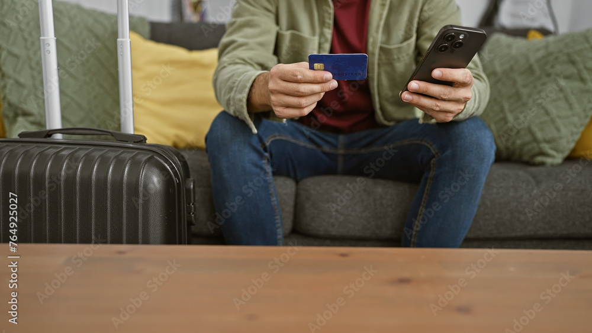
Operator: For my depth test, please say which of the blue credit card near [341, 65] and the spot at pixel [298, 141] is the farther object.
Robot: The spot at pixel [298, 141] is more distant.
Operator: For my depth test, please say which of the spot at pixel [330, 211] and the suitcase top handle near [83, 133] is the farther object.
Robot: The spot at pixel [330, 211] is more distant.
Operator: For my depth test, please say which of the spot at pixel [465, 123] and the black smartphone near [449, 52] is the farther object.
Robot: The spot at pixel [465, 123] is more distant.
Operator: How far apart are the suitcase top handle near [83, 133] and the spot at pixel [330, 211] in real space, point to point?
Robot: It comes to 46.5 cm.
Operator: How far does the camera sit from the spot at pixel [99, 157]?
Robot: Its depth is about 83.2 cm.
